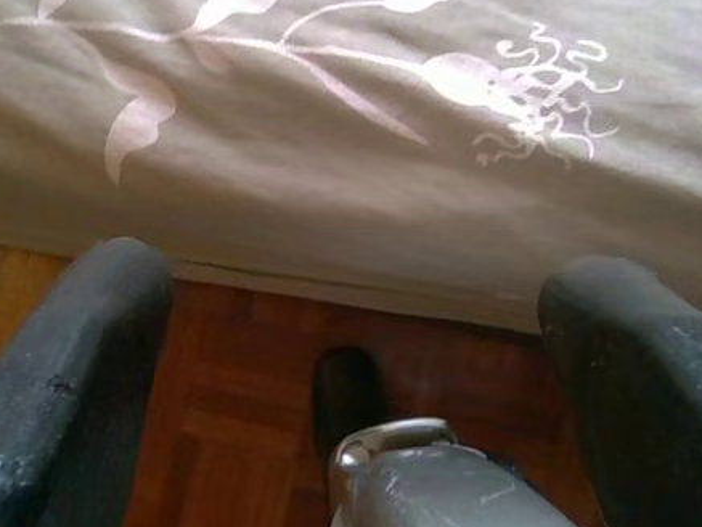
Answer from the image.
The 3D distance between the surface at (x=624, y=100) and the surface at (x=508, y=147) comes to 47 millimeters.
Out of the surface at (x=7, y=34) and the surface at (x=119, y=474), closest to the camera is the surface at (x=119, y=474).
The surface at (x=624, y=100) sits 252 millimeters from the camera.
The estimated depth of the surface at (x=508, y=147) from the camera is 256 millimeters.
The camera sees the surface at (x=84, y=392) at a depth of 64 millimeters.
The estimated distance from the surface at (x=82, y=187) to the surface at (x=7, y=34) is 71 millimeters.
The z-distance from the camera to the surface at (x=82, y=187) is 288 millimeters.
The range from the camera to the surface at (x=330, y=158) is 265 millimeters.
